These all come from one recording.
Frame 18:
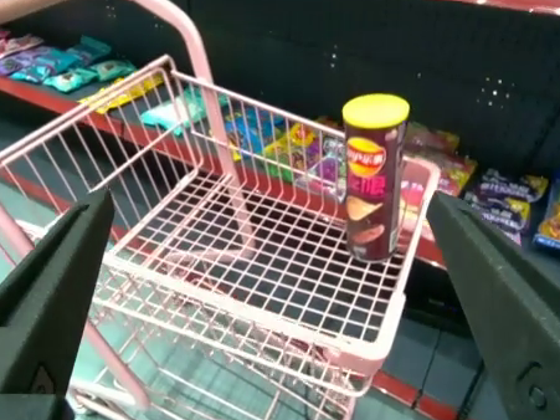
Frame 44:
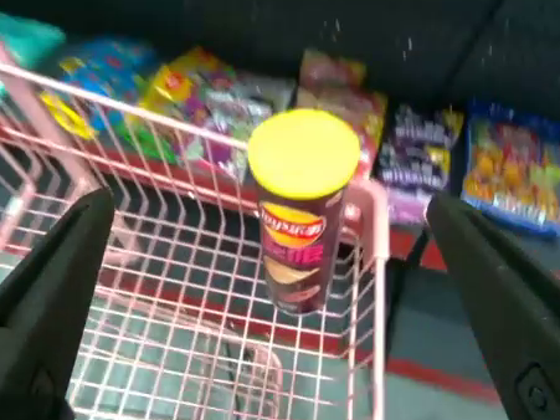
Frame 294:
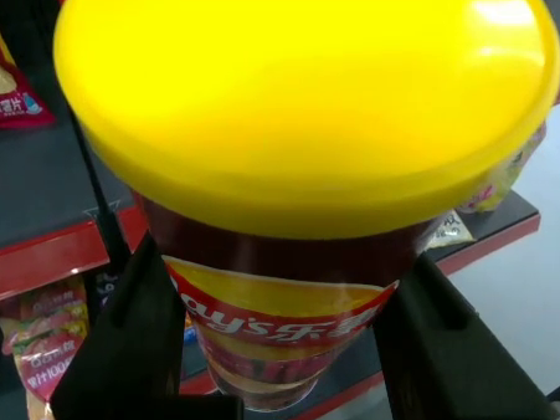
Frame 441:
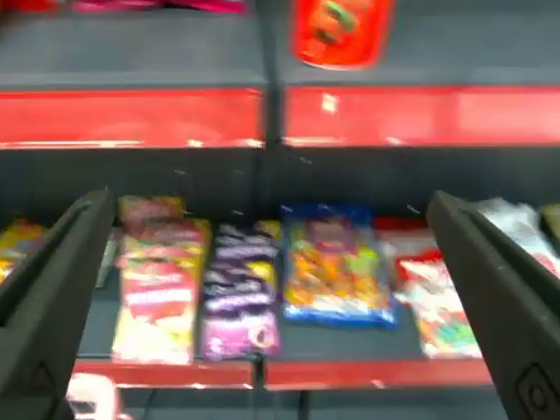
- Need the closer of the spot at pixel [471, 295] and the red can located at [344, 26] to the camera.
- the spot at pixel [471, 295]
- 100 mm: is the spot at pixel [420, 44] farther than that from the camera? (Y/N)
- Y
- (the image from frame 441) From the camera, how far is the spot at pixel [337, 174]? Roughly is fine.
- approx. 714 mm
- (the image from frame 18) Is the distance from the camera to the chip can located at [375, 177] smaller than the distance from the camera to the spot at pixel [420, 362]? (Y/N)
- Y
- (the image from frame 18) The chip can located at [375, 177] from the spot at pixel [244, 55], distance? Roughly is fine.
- approx. 685 mm
